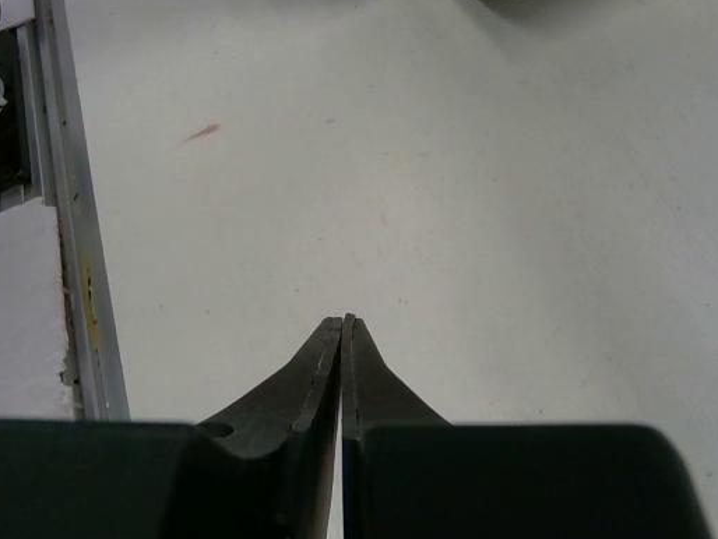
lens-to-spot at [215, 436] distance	0.071 metres
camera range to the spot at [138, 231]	0.429 metres
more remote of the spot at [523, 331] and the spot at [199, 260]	the spot at [199, 260]
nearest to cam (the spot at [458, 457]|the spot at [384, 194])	the spot at [458, 457]
